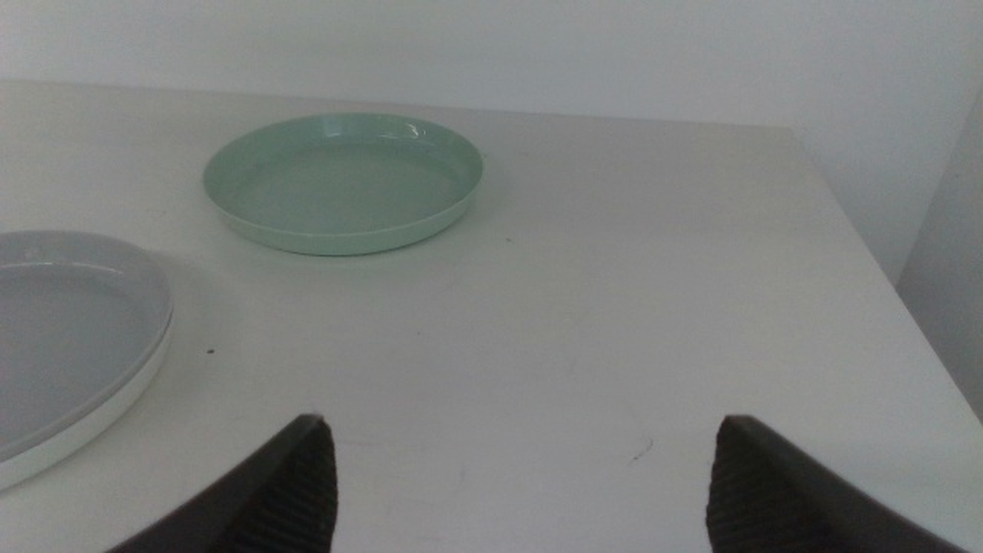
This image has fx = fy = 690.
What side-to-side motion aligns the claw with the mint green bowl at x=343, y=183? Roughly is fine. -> left: 0.11 metres
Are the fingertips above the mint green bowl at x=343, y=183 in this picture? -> no
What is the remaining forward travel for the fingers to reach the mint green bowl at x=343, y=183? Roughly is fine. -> 0.38 metres
